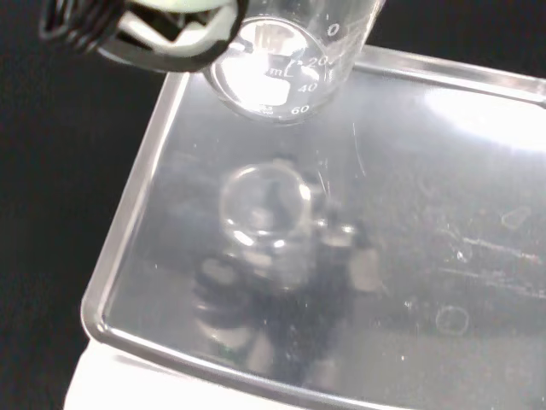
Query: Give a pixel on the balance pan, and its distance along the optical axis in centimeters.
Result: 409,283, 22 centimetres
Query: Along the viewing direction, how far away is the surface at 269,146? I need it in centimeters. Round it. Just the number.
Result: 24
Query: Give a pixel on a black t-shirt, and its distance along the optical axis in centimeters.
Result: no black t-shirt in this image
